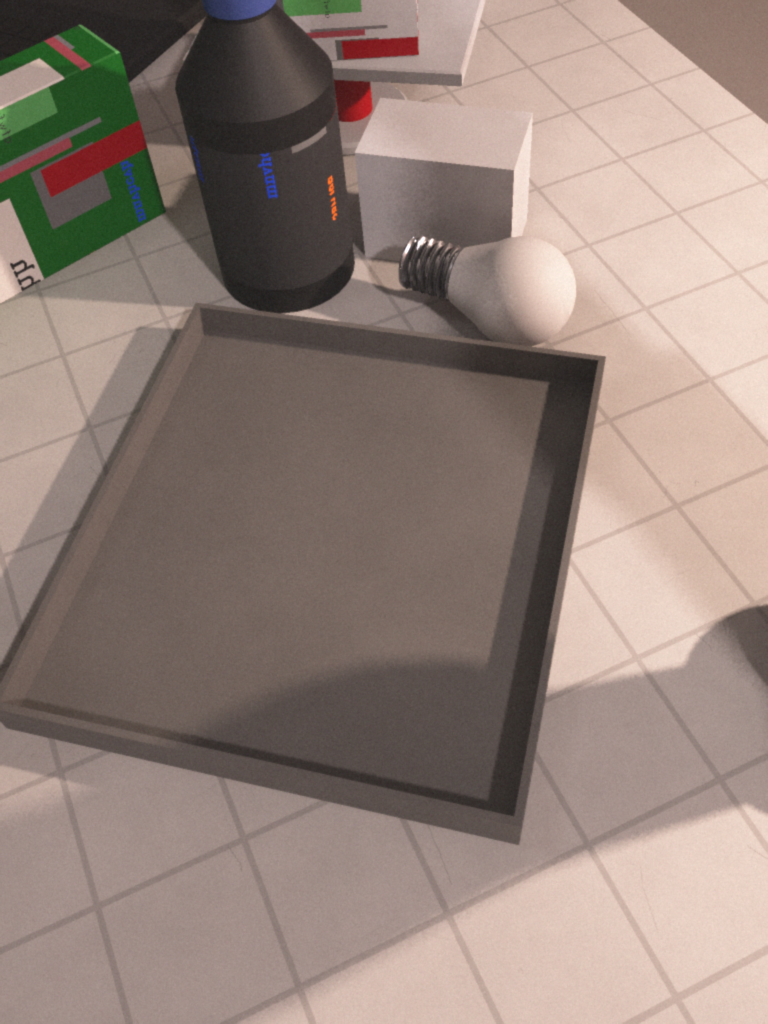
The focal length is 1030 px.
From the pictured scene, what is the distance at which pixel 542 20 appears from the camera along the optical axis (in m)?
0.649

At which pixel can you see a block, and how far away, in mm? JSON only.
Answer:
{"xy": [442, 175], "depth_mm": 476}

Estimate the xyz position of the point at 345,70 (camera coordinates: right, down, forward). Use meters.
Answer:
(-0.019, -0.222, 0.519)

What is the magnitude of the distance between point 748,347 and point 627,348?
55 mm

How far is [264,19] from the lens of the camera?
1.357ft

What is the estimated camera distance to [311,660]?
39.1cm

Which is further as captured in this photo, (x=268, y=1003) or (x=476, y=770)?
(x=476, y=770)

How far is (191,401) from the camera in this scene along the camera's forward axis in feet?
1.553

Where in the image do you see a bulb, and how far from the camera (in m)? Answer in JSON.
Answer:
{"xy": [496, 284], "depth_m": 0.449}

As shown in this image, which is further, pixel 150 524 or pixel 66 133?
pixel 66 133

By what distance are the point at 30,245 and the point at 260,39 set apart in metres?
0.173

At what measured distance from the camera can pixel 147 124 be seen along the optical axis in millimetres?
611

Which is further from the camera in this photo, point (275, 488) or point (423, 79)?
point (423, 79)

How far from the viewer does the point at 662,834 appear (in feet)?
1.137

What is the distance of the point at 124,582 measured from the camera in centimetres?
41.7

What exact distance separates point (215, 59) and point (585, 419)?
0.214 metres

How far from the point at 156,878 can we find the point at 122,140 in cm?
35.5

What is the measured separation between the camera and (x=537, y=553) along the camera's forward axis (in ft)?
1.352

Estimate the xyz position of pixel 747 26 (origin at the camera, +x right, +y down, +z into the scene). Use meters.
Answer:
(0.717, -0.957, 2.036)
